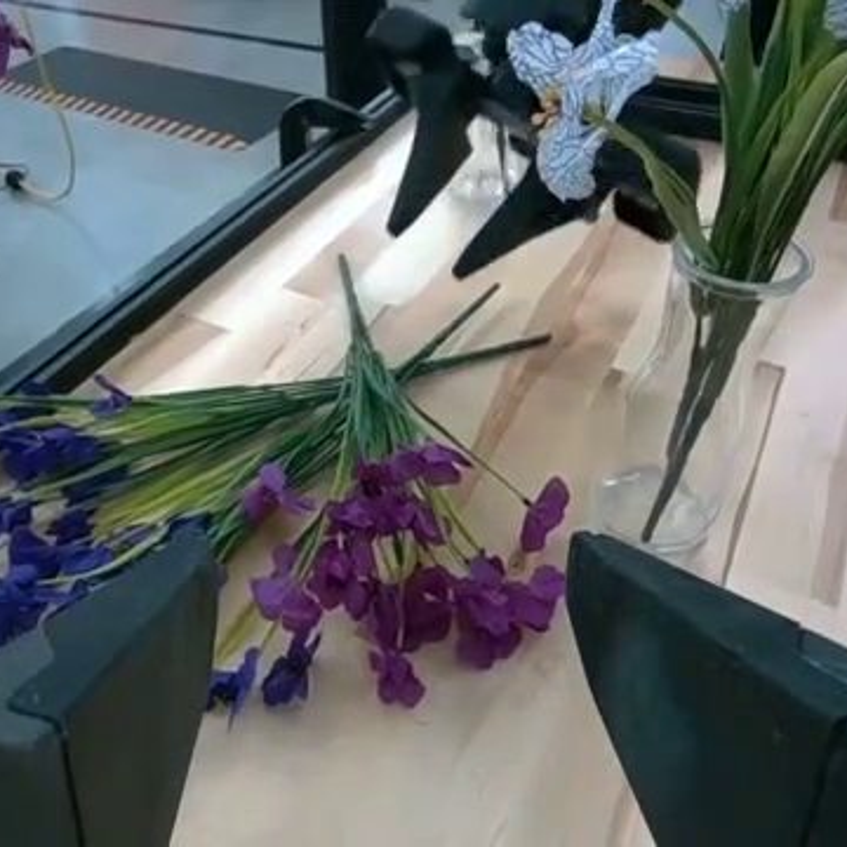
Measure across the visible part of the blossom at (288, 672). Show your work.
Actual size ≈ 2.9 cm
Endpoints: (281, 704), (298, 633)
Size in pixels = √((298 - 281)² + (704 - 633)²) = 73 px
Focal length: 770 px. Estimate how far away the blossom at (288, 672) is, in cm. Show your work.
Depth = focal length × actual size / size in pixels = 770 × 2.9 / 73 = 30.6 cm
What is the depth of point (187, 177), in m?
2.463
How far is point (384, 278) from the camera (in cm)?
52.1
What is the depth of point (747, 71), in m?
0.230
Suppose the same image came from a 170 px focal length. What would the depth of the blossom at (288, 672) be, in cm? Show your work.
Depth = focal length × actual size / size in pixels = 170 × 2.9 / 73 = 6.8 cm
